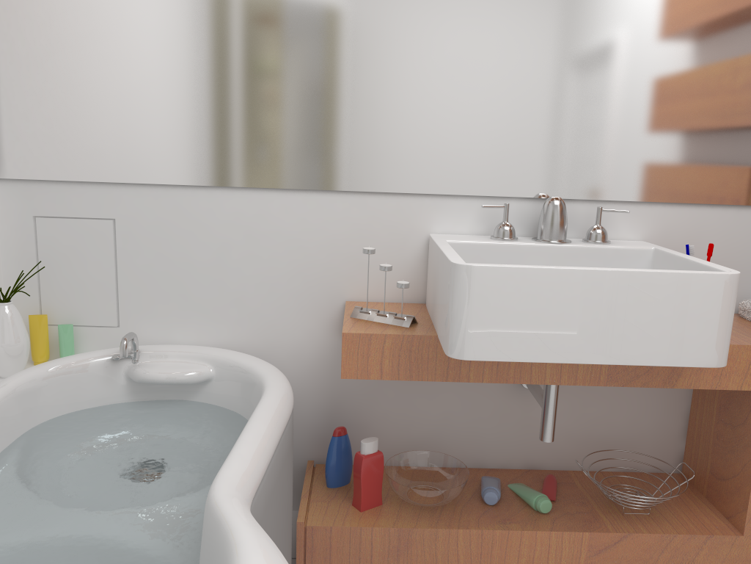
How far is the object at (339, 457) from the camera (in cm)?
195.4
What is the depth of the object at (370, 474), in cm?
184.1
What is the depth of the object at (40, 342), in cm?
196.9
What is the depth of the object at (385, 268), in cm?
176.0
